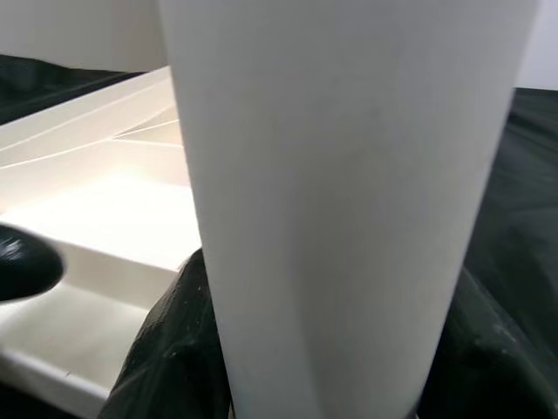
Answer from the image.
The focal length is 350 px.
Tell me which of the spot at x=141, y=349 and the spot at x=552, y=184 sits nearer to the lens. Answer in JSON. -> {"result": "spot at x=141, y=349"}
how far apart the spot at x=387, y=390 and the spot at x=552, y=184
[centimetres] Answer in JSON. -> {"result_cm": 29.3}
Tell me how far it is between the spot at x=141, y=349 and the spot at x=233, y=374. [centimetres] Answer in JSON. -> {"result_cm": 1.6}
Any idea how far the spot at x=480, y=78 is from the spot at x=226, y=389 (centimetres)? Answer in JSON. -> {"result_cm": 6.2}
